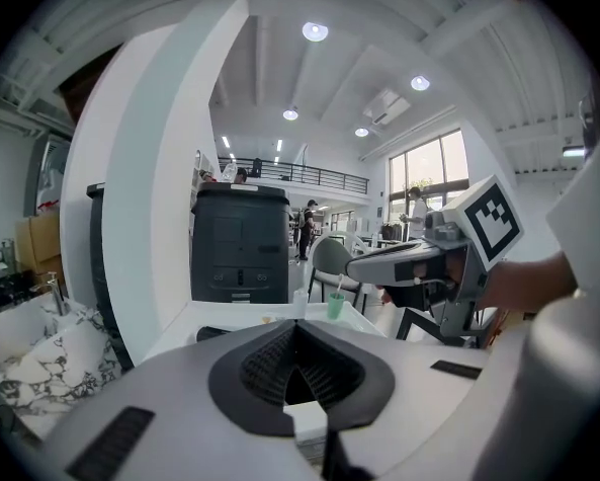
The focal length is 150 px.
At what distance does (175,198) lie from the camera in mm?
399

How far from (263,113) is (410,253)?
6795 millimetres

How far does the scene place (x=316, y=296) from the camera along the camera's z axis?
1.672m

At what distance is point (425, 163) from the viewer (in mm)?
4324

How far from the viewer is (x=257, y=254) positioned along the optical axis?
781 millimetres

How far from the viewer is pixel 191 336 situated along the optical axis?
1.233 feet

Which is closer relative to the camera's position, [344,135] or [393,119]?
[393,119]

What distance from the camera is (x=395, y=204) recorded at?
5945mm

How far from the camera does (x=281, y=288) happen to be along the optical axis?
0.856 meters

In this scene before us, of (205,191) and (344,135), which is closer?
(205,191)

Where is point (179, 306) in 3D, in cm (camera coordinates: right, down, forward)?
(-43.0, 23.5, 43.1)

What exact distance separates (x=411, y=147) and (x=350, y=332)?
6.872 m

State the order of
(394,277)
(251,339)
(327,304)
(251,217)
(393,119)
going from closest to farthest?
(251,339)
(394,277)
(327,304)
(251,217)
(393,119)

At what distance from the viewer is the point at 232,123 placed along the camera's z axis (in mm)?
4699

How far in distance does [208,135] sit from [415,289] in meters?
3.461

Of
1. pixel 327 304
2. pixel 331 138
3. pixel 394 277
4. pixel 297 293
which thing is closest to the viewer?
pixel 394 277

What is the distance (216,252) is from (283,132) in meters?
6.365

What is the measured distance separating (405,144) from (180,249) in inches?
275.05

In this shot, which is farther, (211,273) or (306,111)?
(306,111)

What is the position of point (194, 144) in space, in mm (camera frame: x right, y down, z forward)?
(-403, -378, 462)

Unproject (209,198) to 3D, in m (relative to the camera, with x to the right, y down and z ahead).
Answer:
(-0.451, -0.212, 0.685)

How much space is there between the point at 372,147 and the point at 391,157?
91.8cm

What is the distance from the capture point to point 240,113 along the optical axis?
4.547 metres
